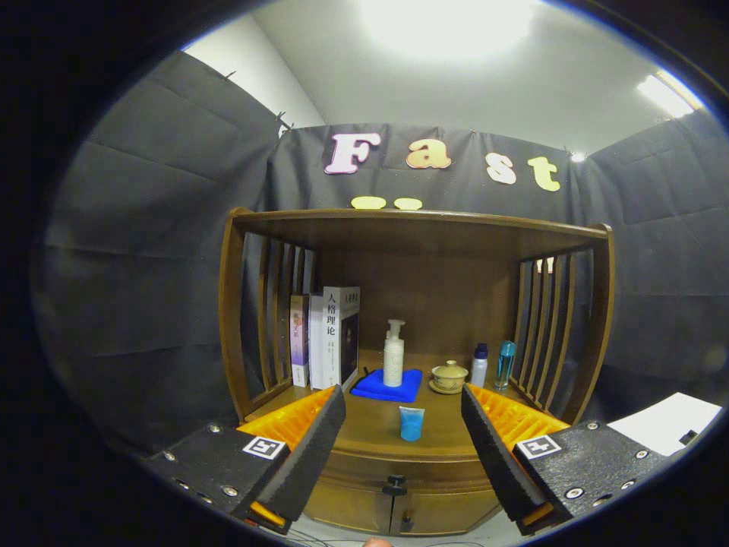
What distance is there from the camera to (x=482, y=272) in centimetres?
57.5

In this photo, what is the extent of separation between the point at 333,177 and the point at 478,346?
39.67 inches

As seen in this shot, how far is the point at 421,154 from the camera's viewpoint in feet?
3.437

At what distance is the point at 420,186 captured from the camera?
40.46 inches

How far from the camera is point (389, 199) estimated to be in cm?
104.4

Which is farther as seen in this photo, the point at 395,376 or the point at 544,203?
the point at 544,203

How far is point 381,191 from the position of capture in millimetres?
1053

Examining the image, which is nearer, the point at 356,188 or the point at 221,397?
the point at 221,397

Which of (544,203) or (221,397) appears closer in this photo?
(221,397)

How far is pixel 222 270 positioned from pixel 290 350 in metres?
0.272

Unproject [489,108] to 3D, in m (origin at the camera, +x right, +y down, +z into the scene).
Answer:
(0.960, -1.634, 1.438)

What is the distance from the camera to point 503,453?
56 millimetres

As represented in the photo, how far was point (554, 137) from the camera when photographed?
4.422 ft

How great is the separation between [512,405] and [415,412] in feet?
1.077

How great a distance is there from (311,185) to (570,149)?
1552 millimetres

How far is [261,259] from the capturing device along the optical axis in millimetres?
418

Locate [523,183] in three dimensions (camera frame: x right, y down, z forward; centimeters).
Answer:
(73.9, -51.4, 94.2)

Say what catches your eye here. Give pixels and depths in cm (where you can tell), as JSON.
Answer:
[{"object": "small dark knob", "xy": [396, 482]}, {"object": "lidded tea bowl", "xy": [449, 376], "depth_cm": 45.8}, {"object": "small blue cup", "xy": [411, 422], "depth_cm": 32.4}, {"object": "brown wooden cabinet", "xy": [418, 227], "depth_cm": 31.4}, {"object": "folded blue cloth", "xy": [408, 386], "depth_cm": 49.0}, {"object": "white sheet", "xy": [665, 422]}]
